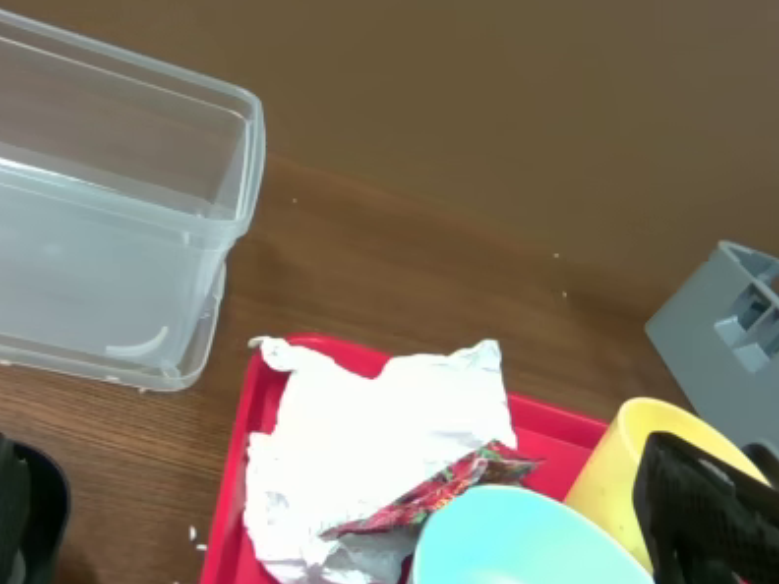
Operator: For someone behind the camera facing the same way, is the red tray @ [559, 435] on their right-hand side?
Robot: Yes.
Operator: In the camera image, with column numbers increasing rightward, does the yellow cup @ [599, 496] have a smaller or larger column number than the gripper?
Robot: Larger.
